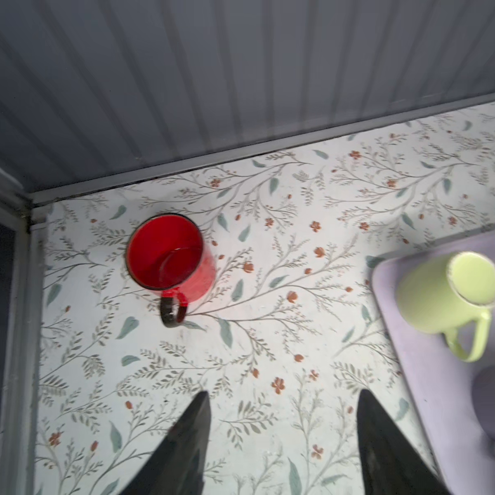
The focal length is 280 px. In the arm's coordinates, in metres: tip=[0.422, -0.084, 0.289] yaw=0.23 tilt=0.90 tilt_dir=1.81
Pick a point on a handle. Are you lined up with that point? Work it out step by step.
Handle: pixel (484, 318)
Going straight down, the gripper lands at: (284, 393)
Gap right in the picture ≈ 0.206 m
Gap up in the picture ≈ 0.063 m
Picture right, in the arm's axes = (cos(yaw), sin(yaw)) = (cos(0.23), sin(0.23)) = (0.974, 0.228)
Picture up, in the arm's axes = (-sin(yaw), cos(yaw)) = (-0.228, 0.974)
Move = gap right * picture right + gap up * picture up = 0.206 * (0.974, 0.228) + 0.063 * (-0.228, 0.974) = (0.186, 0.108) m
New position = tip + move = (0.422, -0.084) + (0.186, 0.108) = (0.608, 0.024) m
Length of the move = sqrt(0.186^2 + 0.108^2) = 0.215 m
Lined up (within 0.02 m)? 0.215 >= 0.02, so no
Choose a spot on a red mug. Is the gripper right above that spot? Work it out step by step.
Red mug: pixel (171, 265)
Going straight down, the gripper lands at: (284, 393)
Gap right in the picture ≈ -0.157 m
Gap up in the picture ≈ 0.154 m
Picture right, in the arm's axes = (cos(yaw), sin(yaw)) = (cos(0.23), sin(0.23)) = (0.974, 0.228)
Picture up, in the arm's axes = (-sin(yaw), cos(yaw)) = (-0.228, 0.974)
Move = gap right * picture right + gap up * picture up = -0.157 * (0.974, 0.228) + 0.154 * (-0.228, 0.974) = (-0.188, 0.114) m
New position = tip + move = (0.422, -0.084) + (-0.188, 0.114) = (0.234, 0.030) m
Length of the move = sqrt((-0.188)^2 + 0.114^2) = 0.220 m
Lined up (within 0.02 m)? 0.220 >= 0.02, so no
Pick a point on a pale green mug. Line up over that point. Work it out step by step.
Pale green mug: pixel (449, 293)
Going straight down, the gripper lands at: (284, 393)
Gap right in the picture ≈ 0.171 m
Gap up in the picture ≈ 0.086 m
Picture right, in the arm's axes = (cos(yaw), sin(yaw)) = (cos(0.23), sin(0.23)) = (0.974, 0.228)
Picture up, in the arm's axes = (-sin(yaw), cos(yaw)) = (-0.228, 0.974)
Move = gap right * picture right + gap up * picture up = 0.171 * (0.974, 0.228) + 0.086 * (-0.228, 0.974) = (0.147, 0.123) m
New position = tip + move = (0.422, -0.084) + (0.147, 0.123) = (0.569, 0.039) m
Length of the move = sqrt(0.147^2 + 0.123^2) = 0.192 m
Already lined up (within 0.02 m)? 0.192 >= 0.02, so no
